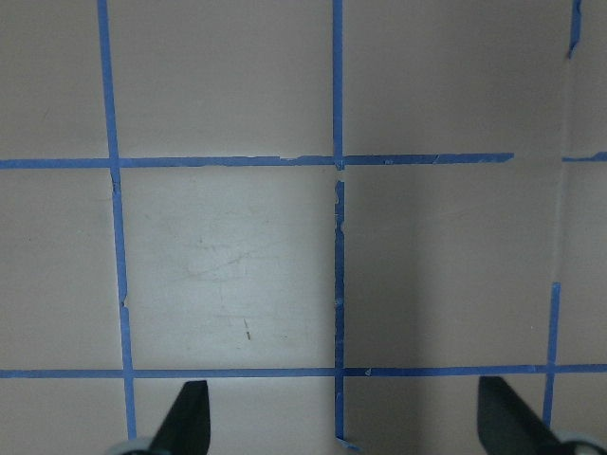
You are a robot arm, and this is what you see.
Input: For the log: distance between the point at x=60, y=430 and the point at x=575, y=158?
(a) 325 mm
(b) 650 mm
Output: (b) 650 mm
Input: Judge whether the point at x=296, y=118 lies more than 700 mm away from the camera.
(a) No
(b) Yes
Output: (a) No
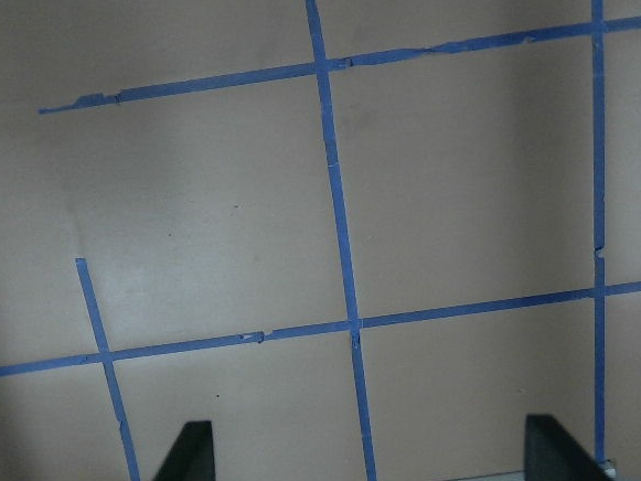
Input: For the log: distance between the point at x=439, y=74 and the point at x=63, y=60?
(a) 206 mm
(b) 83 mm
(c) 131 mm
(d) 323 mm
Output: (d) 323 mm
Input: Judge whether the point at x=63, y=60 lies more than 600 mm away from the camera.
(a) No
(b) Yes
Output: (a) No
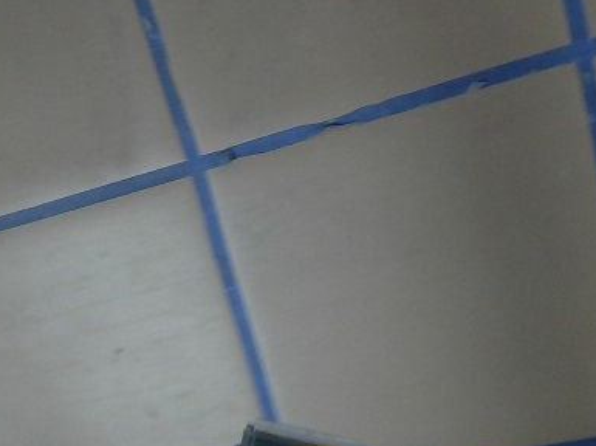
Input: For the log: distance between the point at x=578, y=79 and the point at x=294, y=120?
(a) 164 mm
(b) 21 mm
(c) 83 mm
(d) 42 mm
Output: (a) 164 mm
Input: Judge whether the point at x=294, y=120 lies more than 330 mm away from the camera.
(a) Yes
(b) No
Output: (a) Yes
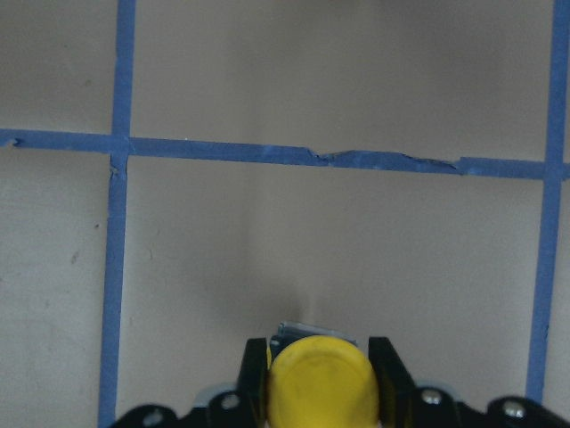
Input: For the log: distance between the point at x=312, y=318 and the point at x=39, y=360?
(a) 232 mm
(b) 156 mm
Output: (b) 156 mm
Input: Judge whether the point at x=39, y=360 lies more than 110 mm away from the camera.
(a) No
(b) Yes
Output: (b) Yes
